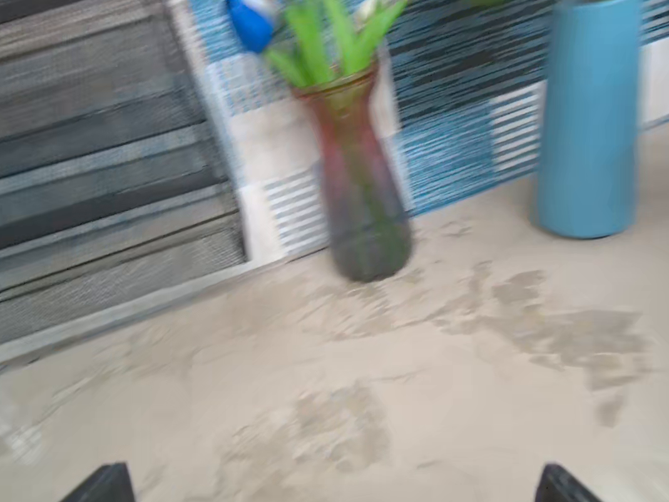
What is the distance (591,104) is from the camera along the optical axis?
392 millimetres

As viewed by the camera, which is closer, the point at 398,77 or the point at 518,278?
the point at 518,278

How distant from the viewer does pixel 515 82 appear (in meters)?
0.59

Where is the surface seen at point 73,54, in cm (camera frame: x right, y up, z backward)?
(-28.0, 19.8, -44.6)

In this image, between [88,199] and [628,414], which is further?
[88,199]

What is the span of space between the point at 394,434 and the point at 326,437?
0.06m

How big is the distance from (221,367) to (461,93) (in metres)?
0.45

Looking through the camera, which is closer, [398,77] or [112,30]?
[112,30]

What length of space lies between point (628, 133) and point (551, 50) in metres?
0.11

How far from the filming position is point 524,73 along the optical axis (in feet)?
1.94

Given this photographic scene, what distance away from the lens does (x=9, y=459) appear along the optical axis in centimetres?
40.6

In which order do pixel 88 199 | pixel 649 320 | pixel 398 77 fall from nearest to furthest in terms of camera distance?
pixel 649 320, pixel 88 199, pixel 398 77

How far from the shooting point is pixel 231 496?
0.32m

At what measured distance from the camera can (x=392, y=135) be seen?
0.58 meters

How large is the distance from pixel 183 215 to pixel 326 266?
195 millimetres

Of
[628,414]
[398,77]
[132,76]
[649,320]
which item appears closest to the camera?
[628,414]

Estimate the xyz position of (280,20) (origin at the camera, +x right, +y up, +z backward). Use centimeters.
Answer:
(-5.0, 20.0, -38.8)

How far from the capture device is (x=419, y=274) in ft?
1.59

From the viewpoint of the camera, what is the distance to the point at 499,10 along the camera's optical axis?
54.7 cm

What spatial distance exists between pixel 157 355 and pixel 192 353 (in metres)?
0.05

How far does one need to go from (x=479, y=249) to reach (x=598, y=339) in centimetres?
16.7

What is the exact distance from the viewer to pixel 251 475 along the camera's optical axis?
330 mm

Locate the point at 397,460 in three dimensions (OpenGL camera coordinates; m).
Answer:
(0.045, -0.144, -0.311)
